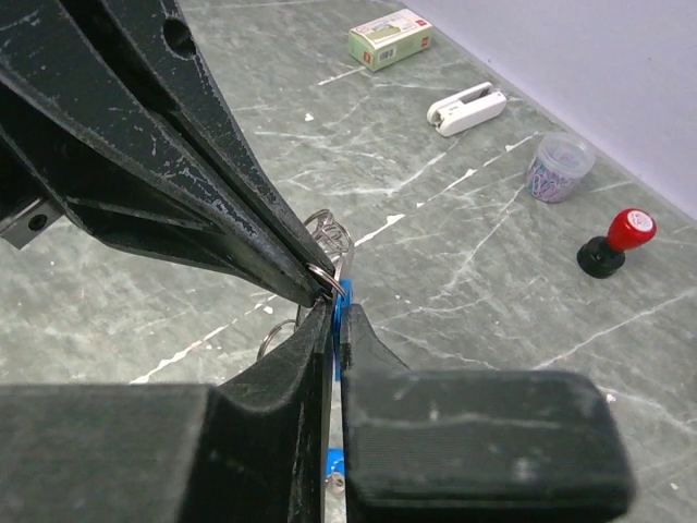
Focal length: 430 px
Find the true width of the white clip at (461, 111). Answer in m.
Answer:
The physical width of the white clip at (461, 111) comes out to 0.044 m.
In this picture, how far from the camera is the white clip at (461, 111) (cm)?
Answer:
Along the camera's viewing axis, the white clip at (461, 111) is 51.8 cm out.
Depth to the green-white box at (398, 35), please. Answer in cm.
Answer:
The z-distance from the camera to the green-white box at (398, 35) is 57.6 cm.
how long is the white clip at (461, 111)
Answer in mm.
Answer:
Measured along its longest side, the white clip at (461, 111) is about 101 mm.
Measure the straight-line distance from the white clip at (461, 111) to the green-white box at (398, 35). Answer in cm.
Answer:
The straight-line distance between the white clip at (461, 111) and the green-white box at (398, 35) is 15.4 cm.
